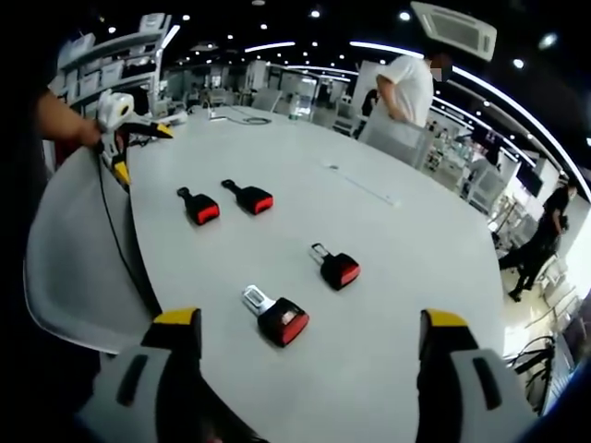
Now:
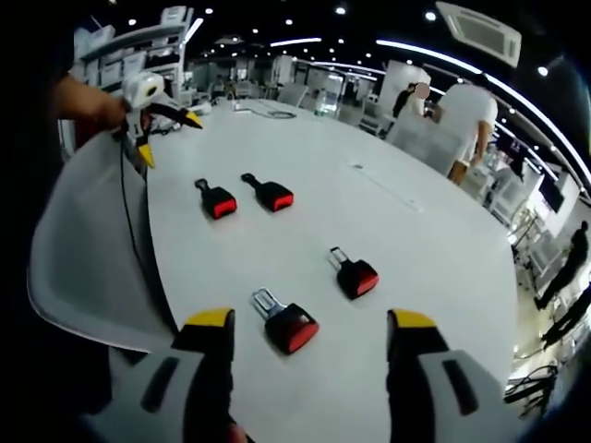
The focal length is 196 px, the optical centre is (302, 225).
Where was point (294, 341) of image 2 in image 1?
[286, 334]
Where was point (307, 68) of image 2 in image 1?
[280, 73]
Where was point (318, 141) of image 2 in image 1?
[293, 145]
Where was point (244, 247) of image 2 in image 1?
[229, 249]
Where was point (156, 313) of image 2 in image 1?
[150, 319]
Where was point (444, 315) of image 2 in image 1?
[428, 299]
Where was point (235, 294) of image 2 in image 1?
[226, 293]
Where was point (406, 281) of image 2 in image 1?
[387, 270]
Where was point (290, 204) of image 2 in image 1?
[270, 206]
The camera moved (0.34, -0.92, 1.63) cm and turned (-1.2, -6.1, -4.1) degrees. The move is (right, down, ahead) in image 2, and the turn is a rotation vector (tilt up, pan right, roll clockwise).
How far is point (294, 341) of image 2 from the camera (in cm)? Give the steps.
Same point in image 1: (286, 334)
Lens distortion: too large to triangulate
Depth: about 18.5 cm
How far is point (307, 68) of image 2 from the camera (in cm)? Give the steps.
Same point in image 1: (280, 73)
Lens distortion: too large to triangulate
Depth: about 472.1 cm
